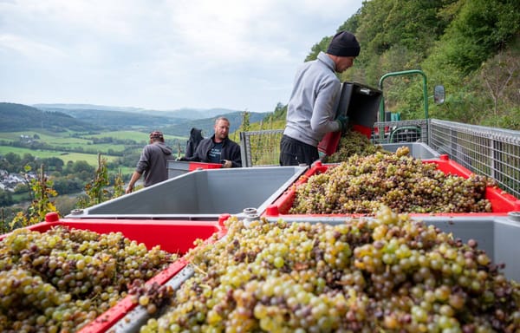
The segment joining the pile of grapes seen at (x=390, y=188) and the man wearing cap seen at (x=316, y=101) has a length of 117 centimetres.
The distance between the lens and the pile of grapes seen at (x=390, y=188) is 199 centimetres.
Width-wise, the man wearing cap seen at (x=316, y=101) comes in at 43 centimetres.
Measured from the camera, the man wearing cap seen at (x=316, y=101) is 301 centimetres away.
